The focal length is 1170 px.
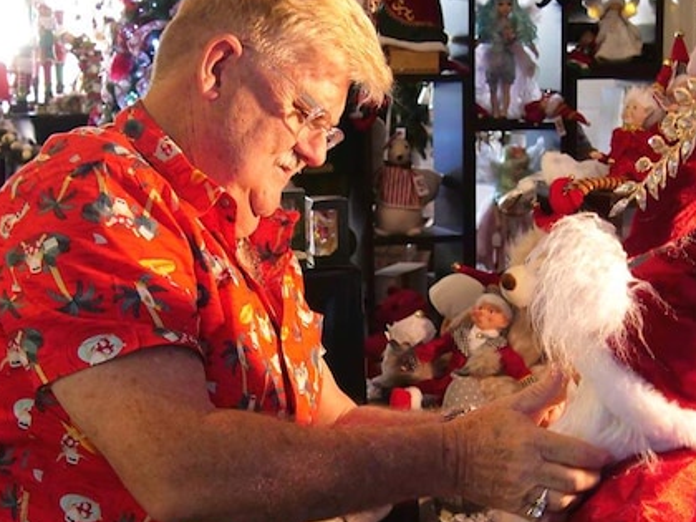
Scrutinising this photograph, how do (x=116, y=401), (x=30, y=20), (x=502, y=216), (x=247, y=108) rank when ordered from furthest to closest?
(x=30, y=20), (x=502, y=216), (x=247, y=108), (x=116, y=401)

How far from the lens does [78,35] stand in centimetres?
780

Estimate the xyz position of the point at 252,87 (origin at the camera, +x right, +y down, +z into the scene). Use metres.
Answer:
(-0.11, -0.21, 1.41)

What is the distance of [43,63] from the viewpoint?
28.0 ft

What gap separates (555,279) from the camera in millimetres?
1452

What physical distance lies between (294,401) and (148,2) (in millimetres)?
4515

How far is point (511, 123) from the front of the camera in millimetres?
3980

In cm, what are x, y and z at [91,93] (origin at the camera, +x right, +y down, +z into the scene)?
(-162, -106, 756)

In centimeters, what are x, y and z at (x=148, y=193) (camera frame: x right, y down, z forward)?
(-22, -8, 132)

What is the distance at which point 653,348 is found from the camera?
1401mm

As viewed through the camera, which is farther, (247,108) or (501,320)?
(501,320)

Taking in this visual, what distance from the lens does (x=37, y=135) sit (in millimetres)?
7108

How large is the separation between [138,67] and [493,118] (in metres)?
2.37

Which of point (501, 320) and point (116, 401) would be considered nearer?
point (116, 401)

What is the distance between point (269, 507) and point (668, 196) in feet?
2.53

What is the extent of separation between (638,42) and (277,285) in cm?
264

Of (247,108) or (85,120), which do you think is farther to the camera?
(85,120)

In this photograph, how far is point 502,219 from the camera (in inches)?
153

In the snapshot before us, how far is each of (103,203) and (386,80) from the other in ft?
1.52

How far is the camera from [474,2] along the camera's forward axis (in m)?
3.96

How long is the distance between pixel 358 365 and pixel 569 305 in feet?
4.93

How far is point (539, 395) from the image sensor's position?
4.73ft

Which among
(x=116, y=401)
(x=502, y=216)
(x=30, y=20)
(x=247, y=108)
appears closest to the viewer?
(x=116, y=401)
